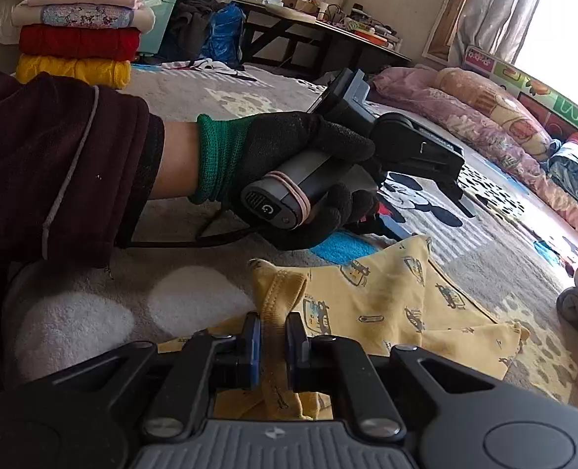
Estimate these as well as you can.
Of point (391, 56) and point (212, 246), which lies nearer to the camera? point (212, 246)
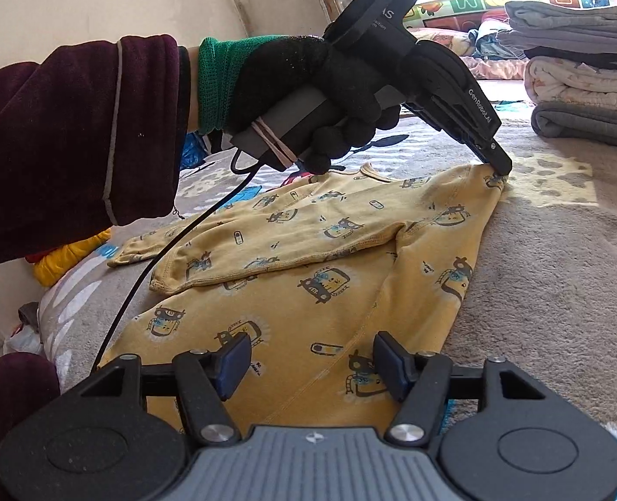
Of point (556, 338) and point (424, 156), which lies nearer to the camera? point (556, 338)
